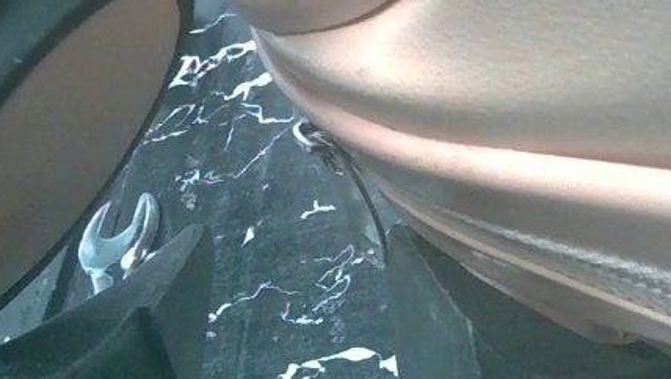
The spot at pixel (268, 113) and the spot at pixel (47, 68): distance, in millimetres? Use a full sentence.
Measured in 3D, the distance from the spot at pixel (268, 113) to the spot at pixel (47, 68) is 269 millimetres.
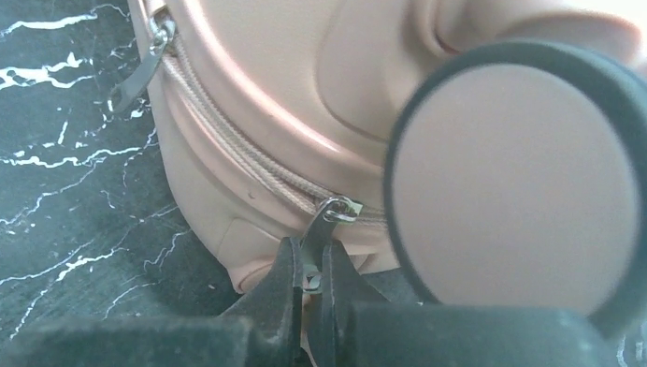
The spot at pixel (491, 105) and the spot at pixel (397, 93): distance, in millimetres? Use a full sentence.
Measured in 3D, the distance from the spot at pixel (491, 105) to the spot at pixel (397, 93) is 39 millimetres.
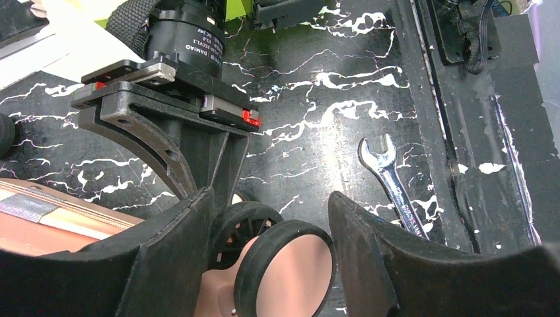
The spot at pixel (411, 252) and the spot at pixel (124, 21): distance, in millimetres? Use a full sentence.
Measured in 3D, the distance from the spot at pixel (411, 252) to the spot at pixel (124, 21) is 188 millimetres.
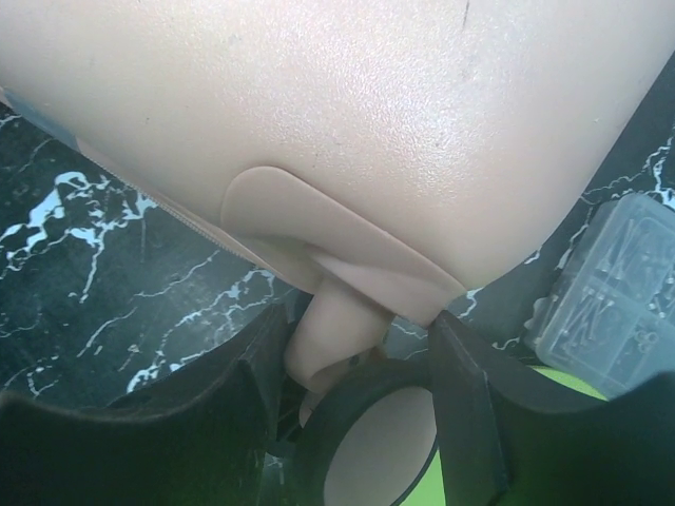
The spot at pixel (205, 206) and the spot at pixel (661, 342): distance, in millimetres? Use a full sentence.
Measured in 3D, the distance from the spot at pixel (205, 206) to the spot at pixel (661, 342) is 335 millimetres.
